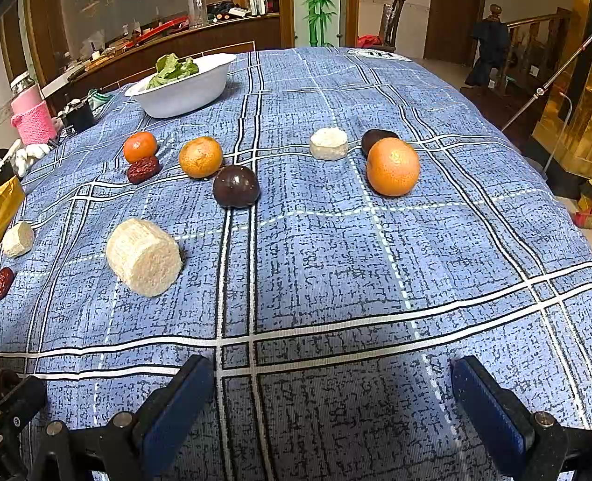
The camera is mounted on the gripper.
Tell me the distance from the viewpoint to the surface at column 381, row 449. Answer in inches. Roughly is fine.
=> about 3 inches
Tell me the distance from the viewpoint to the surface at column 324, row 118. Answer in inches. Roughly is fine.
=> about 10 inches
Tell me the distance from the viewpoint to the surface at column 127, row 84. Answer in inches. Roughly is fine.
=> about 21 inches
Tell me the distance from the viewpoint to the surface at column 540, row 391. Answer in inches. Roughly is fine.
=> about 3 inches
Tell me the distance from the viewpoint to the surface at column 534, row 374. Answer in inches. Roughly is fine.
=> about 3 inches
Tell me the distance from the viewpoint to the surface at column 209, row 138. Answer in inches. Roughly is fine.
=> about 8 inches
